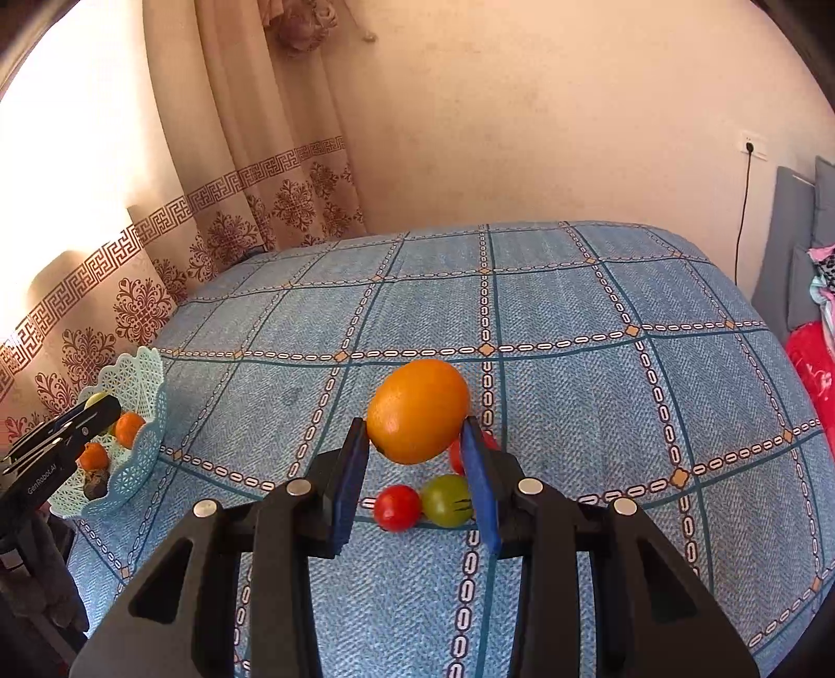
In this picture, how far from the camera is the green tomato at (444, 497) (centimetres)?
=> 14.9 centimetres.
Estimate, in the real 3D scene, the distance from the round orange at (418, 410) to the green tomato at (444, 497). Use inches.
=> 2.8 inches.
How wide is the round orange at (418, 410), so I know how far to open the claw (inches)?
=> 1.6 inches.
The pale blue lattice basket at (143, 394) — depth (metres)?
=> 0.269 metres.
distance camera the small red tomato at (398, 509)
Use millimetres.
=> 151 millimetres.
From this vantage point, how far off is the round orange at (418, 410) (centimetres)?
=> 10.7 centimetres.
